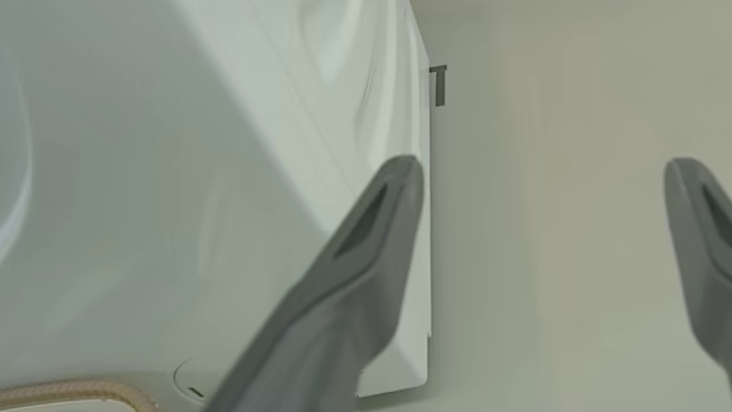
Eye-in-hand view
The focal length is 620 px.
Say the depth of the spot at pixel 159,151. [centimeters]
30.2 centimeters
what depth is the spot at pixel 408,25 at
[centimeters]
66.1 centimeters
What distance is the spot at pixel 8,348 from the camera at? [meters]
0.429 meters
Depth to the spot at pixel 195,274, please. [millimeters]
371 millimeters
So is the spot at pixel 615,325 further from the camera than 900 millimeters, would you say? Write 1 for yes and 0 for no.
0
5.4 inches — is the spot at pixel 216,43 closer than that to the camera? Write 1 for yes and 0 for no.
0
